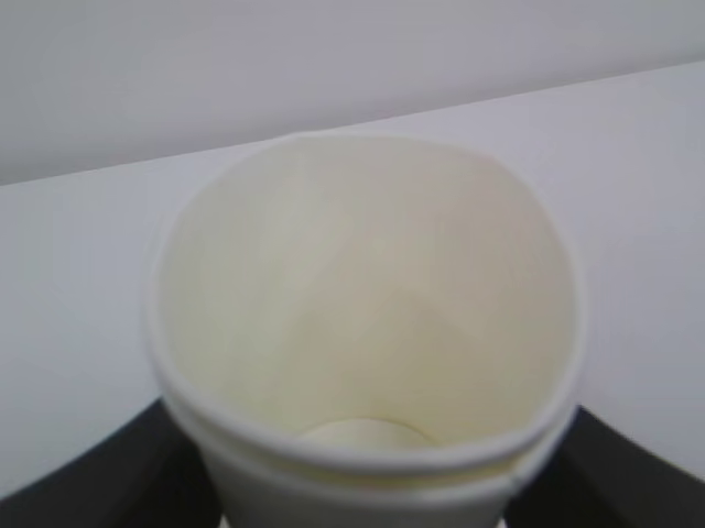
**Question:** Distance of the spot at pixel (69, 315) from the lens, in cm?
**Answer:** 20 cm

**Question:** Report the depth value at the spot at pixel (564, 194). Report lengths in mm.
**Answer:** 274 mm

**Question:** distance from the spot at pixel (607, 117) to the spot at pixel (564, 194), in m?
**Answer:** 0.12 m

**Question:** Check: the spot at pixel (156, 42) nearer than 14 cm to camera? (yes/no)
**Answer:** no

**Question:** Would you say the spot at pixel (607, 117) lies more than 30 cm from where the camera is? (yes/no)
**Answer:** yes

